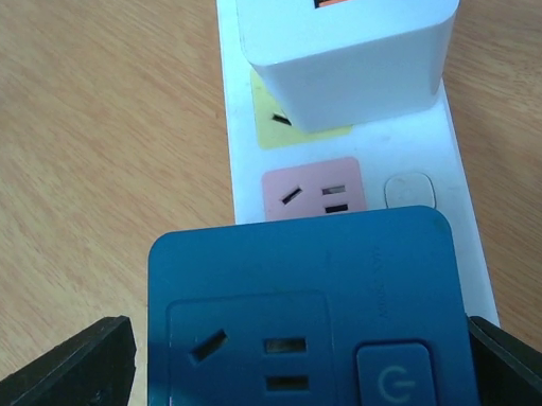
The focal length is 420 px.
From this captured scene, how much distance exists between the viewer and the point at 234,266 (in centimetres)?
7.9

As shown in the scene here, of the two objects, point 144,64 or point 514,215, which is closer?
point 514,215

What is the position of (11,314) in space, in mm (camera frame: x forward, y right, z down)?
(195, -118, 51)

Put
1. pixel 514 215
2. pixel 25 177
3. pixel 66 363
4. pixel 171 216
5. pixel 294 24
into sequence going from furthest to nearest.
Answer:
pixel 25 177 → pixel 171 216 → pixel 514 215 → pixel 294 24 → pixel 66 363

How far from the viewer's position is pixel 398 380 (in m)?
0.07

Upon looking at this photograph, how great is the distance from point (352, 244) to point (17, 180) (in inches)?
7.60

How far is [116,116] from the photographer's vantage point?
20.2 cm

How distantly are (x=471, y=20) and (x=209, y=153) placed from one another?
0.406 ft

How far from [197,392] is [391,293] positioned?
39 millimetres

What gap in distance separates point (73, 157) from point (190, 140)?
2.39 inches

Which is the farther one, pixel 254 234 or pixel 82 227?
pixel 82 227

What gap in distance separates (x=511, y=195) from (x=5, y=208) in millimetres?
226

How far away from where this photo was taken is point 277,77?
98 millimetres

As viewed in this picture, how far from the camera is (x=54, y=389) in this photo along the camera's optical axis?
2.64 inches

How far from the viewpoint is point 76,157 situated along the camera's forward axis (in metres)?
0.20

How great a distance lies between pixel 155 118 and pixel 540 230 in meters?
0.17

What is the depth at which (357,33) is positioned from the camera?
8.8 centimetres

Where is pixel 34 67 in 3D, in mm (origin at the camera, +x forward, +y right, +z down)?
(221, -124, -72)

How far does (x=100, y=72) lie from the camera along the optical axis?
209 mm

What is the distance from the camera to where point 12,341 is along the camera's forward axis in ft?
0.63

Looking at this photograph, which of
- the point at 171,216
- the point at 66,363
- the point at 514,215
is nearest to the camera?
the point at 66,363

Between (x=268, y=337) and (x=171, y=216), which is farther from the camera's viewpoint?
(x=171, y=216)

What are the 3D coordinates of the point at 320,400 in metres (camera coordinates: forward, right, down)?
(0.073, 0.009, 0.034)
